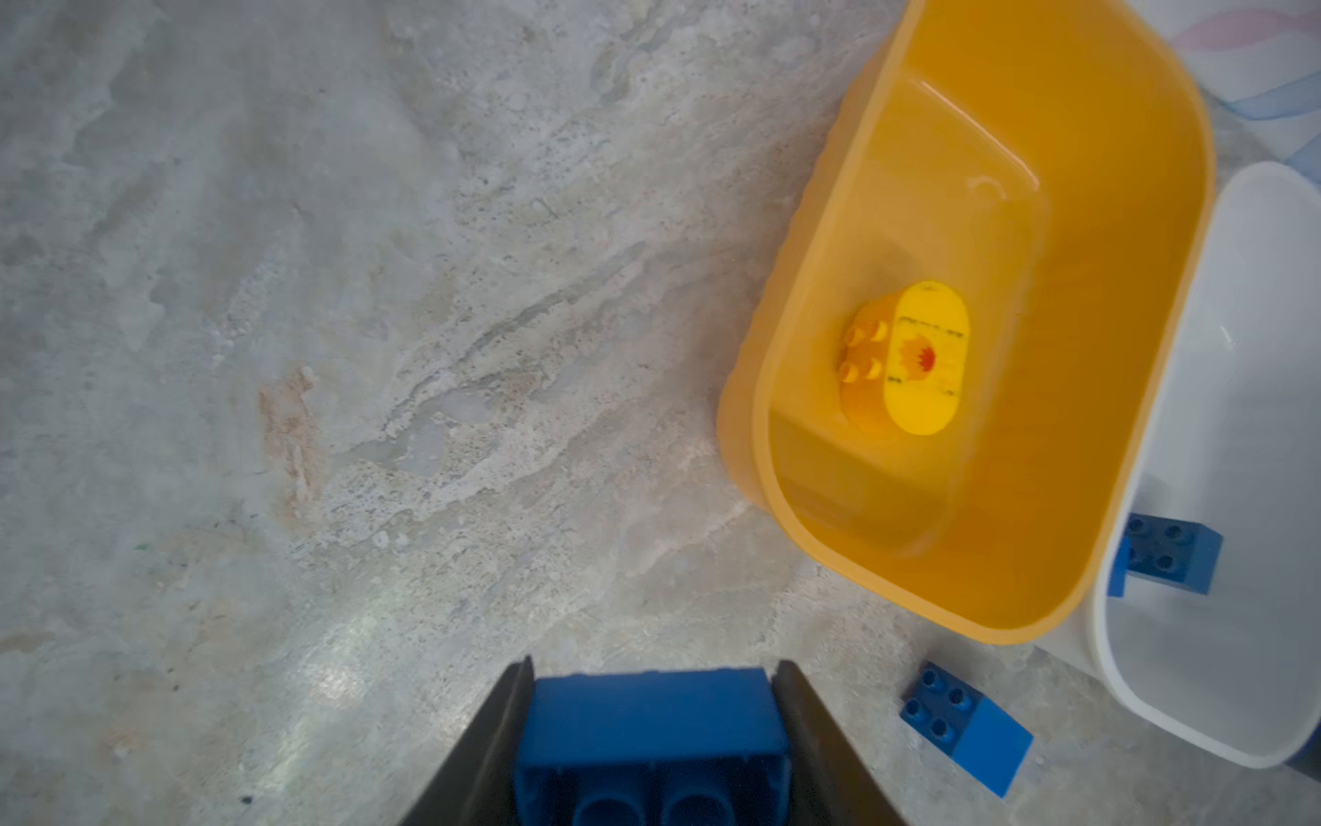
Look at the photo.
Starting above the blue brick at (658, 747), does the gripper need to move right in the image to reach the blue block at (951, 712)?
Yes.

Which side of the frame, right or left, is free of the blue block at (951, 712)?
Left.

